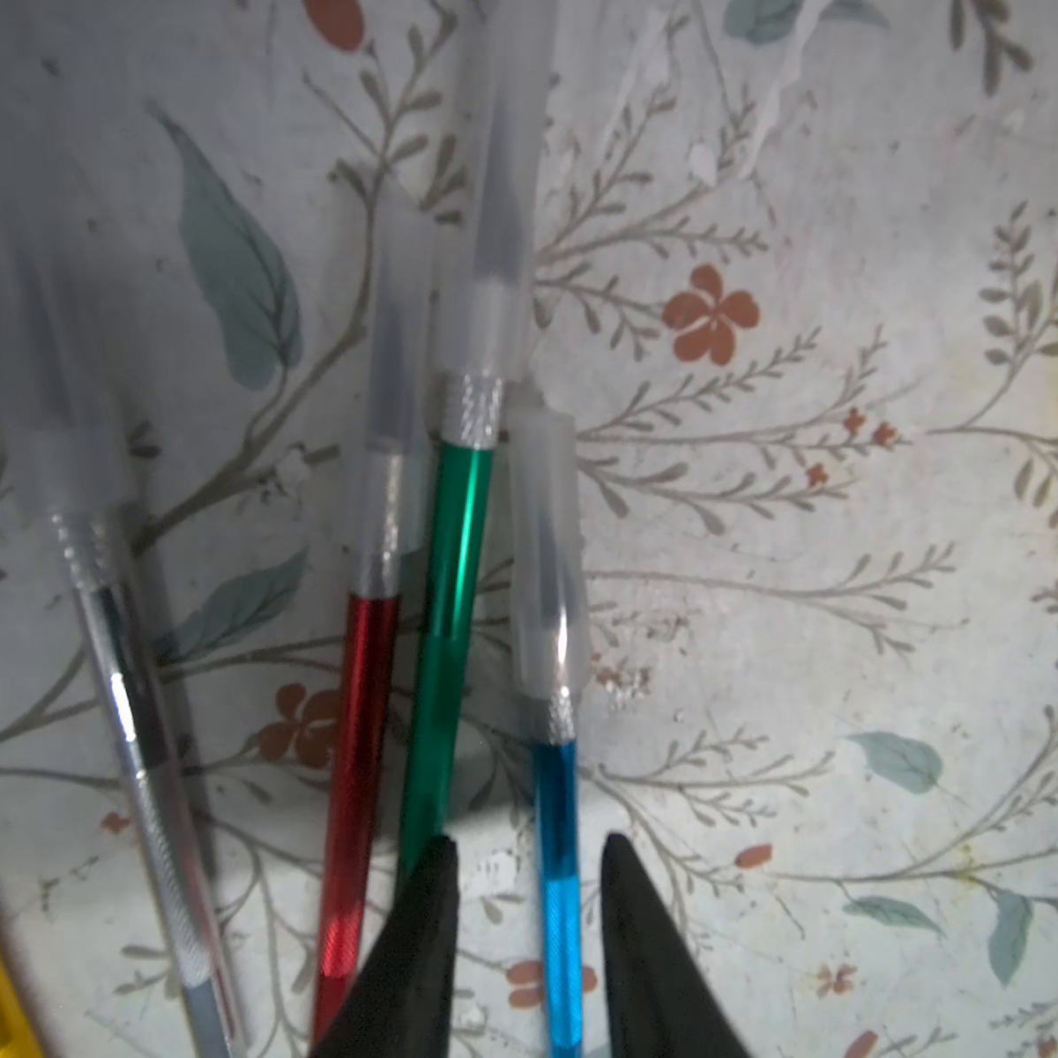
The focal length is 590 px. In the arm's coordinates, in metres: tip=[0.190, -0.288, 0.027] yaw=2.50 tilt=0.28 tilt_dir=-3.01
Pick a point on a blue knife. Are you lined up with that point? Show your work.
Blue knife: at (559, 825)
Where the gripper would land: (510, 818)
Offset right in the picture ≈ 0.007 m
Offset up in the picture ≈ 0.002 m
Picture right, in the arm's axes = (cos(yaw), sin(yaw)) = (cos(2.50), sin(2.50)) = (-0.801, 0.598)
Picture up, in the arm's axes = (-sin(yaw), cos(yaw)) = (-0.598, -0.801)
Move = offset right × picture right + offset up × picture up = 0.007 × (-0.801, 0.598) + 0.002 × (-0.598, -0.801) = (-0.007, 0.003) m
Goal = tip + move = (0.190, -0.288) + (-0.007, 0.003) = (0.183, -0.285) m
Length of the move = √((-0.007)² + 0.003²) = 0.008 m
Lined up (within 0.02 m)? 0.008 < 0.02, so yes
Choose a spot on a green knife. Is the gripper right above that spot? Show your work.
Green knife: at (450, 622)
Where the gripper would land: (510, 818)
Offset right in the picture ≈ -0.010 m
Offset up in the picture ≈ 0.039 m
Picture right, in the arm's axes = (cos(yaw), sin(yaw)) = (cos(2.50), sin(2.50)) = (-0.801, 0.598)
Picture up, in the arm's axes = (-sin(yaw), cos(yaw)) = (-0.598, -0.801)
Move = offset right × picture right + offset up × picture up = -0.010 × (-0.801, 0.598) + 0.039 × (-0.598, -0.801) = (-0.015, -0.037) m
Goal = tip + move = (0.190, -0.288) + (-0.015, -0.037) = (0.175, -0.325) m
Length of the move = √((-0.015)² + (-0.037)²) = 0.040 m
Lined up (within 0.02 m)? 0.040 ≥ 0.02, so no
